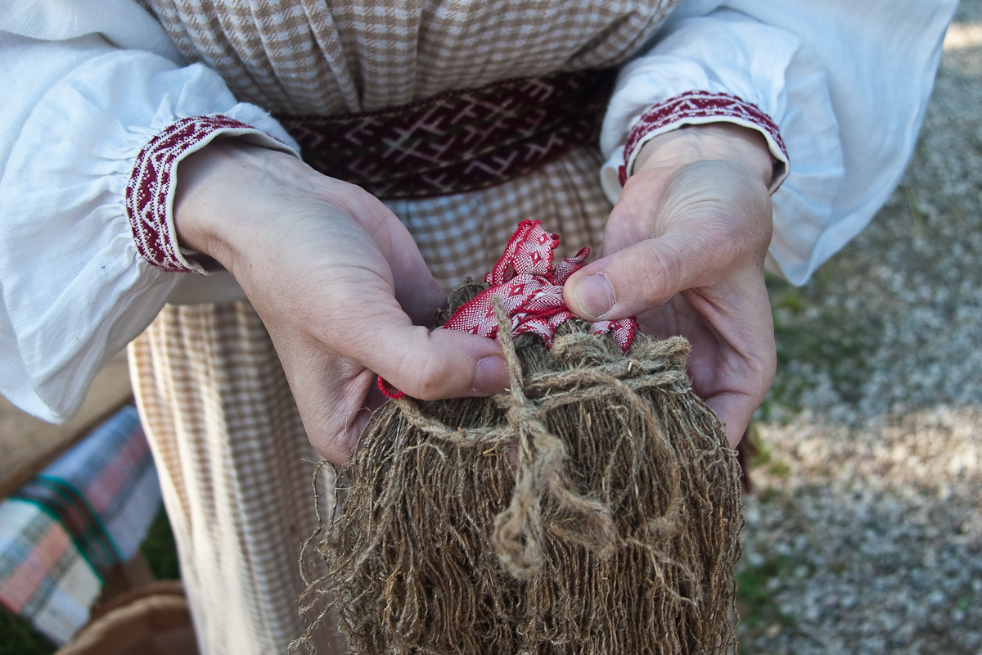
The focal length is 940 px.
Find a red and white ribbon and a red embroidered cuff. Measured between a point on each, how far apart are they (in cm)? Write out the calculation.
Red and white ribbon: at (527, 294), depth ~ 40.1 cm
Red embroidered cuff: at (702, 115), depth ~ 45.3 cm
Difference across the image ~ 12.3 cm
Depth difference = 45.3 - 40.1 = 5.2 cm
Total distance = sqrt(difference across the image**2 + depth difference**2) = sqrt(12.3**2 + 5.2**2) = 13.4 cm
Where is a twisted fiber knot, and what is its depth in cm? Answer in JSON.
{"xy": [551, 449], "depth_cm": 33.4}
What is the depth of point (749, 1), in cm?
51.0
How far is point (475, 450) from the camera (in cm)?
36.6
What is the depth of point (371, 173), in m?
0.49
